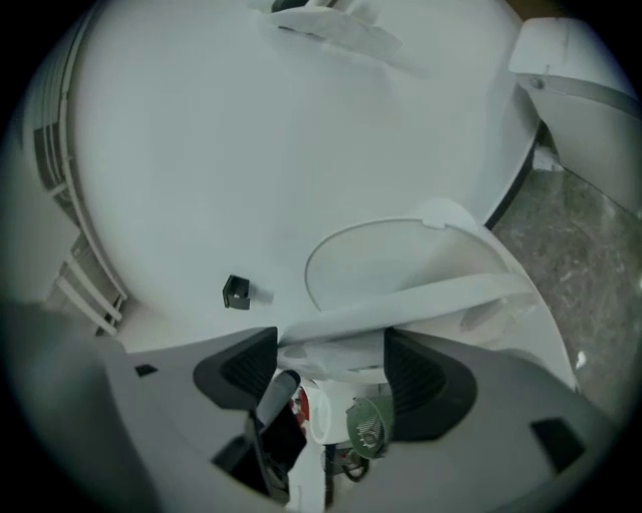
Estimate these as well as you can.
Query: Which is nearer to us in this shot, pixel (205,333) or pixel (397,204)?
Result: pixel (397,204)
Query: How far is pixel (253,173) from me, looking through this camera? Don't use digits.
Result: forty-two centimetres
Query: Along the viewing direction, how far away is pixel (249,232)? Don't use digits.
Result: fifty-five centimetres
